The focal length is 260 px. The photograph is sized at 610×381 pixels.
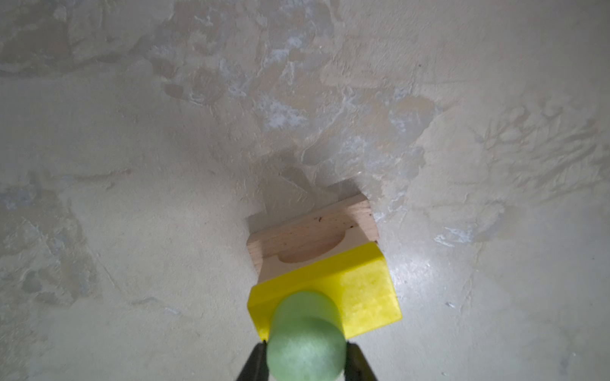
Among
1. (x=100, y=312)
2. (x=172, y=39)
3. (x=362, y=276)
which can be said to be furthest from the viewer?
(x=100, y=312)

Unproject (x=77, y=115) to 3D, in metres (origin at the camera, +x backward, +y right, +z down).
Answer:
(-0.147, -0.130, -0.040)

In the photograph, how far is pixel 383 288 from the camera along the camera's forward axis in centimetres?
10.4

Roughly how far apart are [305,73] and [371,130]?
0.049 m

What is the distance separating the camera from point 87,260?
0.537 ft

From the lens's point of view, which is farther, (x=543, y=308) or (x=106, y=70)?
(x=543, y=308)

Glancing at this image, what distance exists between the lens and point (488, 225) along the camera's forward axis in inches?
6.51

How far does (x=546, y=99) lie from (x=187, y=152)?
21.6cm

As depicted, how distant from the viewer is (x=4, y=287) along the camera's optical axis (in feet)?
0.544

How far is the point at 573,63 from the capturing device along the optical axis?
147 mm

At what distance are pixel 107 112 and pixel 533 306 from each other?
0.299 meters

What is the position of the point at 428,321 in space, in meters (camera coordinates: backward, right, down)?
(-0.178, 0.086, 0.086)

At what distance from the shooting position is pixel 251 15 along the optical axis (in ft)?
0.455

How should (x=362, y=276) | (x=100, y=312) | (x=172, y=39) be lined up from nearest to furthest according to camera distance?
(x=362, y=276)
(x=172, y=39)
(x=100, y=312)

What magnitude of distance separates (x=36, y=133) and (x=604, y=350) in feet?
1.320

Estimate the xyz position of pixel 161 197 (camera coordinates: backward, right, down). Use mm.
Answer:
(-157, -87, 4)

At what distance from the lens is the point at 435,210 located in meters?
0.162

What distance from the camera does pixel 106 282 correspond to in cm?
16.7

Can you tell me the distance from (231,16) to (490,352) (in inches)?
10.57

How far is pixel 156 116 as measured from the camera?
0.148 m

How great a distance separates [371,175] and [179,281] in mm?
139

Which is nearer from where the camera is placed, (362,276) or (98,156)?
(362,276)
